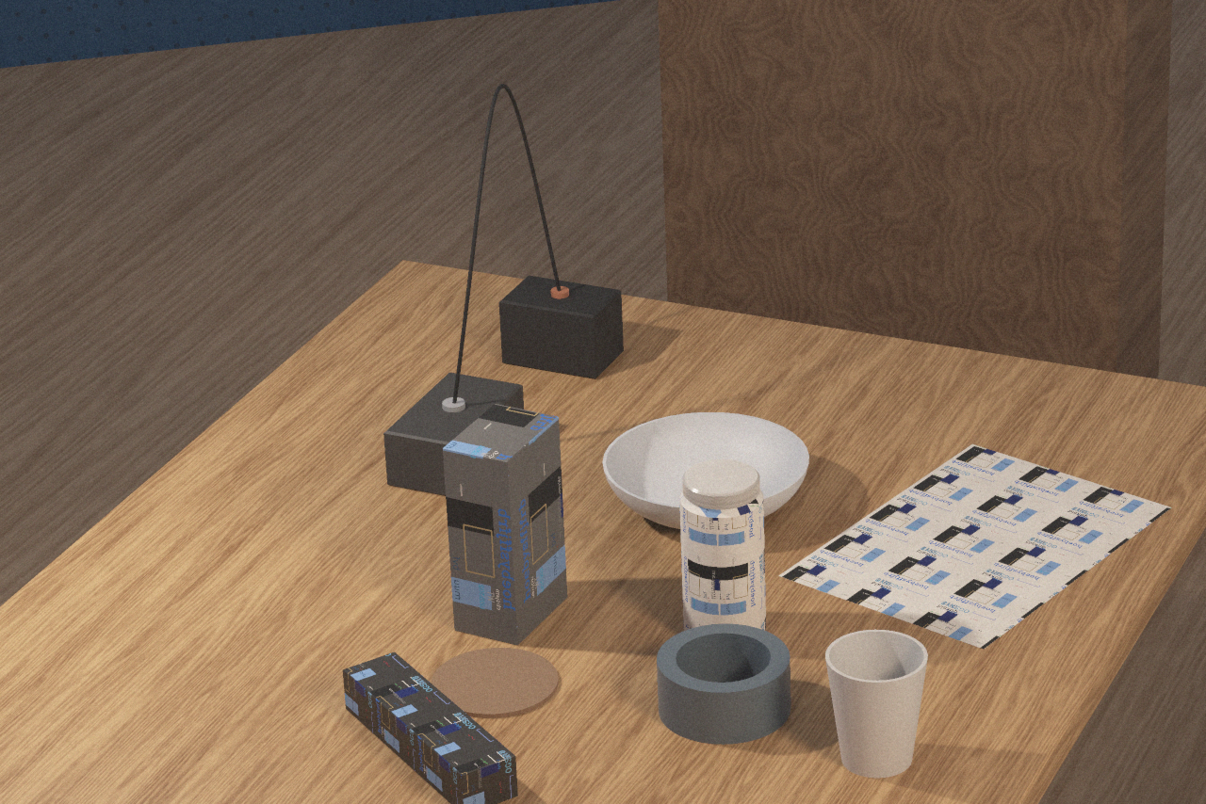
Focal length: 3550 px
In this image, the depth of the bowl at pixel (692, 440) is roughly 11 feet.
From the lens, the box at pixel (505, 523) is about 10 feet away.
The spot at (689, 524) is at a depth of 9 feet.
